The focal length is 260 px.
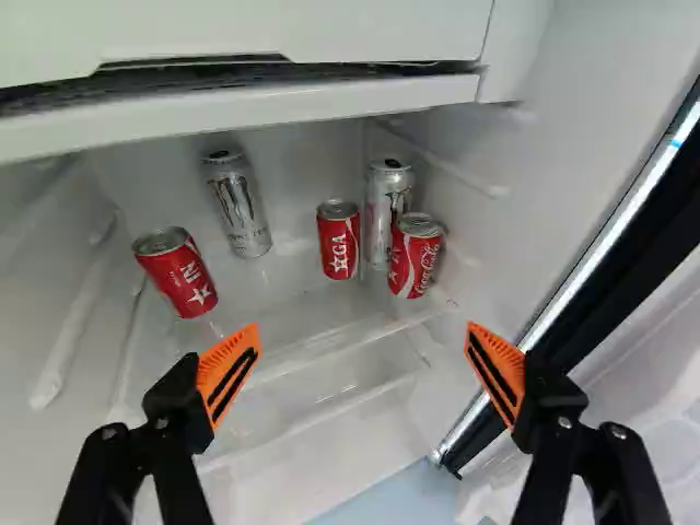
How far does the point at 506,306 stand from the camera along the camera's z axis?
275mm

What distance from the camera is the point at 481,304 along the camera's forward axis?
1.006ft

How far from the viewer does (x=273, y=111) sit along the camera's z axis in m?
0.143

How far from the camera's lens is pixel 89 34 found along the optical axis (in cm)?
9.3

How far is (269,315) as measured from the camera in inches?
20.69

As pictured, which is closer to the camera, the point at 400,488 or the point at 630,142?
the point at 630,142

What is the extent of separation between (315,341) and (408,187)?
32.4 cm

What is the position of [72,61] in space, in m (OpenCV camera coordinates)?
(-0.114, -0.083, 0.096)

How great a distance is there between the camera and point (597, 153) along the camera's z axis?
0.549ft

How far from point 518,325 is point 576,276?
0.077m

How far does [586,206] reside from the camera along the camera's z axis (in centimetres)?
18.2

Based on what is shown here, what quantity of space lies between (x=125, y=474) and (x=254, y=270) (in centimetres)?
40.4

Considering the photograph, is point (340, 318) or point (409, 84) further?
point (340, 318)

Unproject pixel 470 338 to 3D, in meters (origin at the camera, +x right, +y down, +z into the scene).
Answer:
(0.073, 0.043, 0.172)

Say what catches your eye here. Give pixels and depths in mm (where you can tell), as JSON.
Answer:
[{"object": "red can", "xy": [178, 277], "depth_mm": 285}, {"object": "clear shelf", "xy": [294, 308]}, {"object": "tall silver can", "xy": [238, 207], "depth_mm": 355}]

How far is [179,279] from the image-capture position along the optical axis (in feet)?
0.942

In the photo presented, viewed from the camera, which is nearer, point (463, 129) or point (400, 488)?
point (463, 129)

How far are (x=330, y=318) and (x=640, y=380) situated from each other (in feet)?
1.426
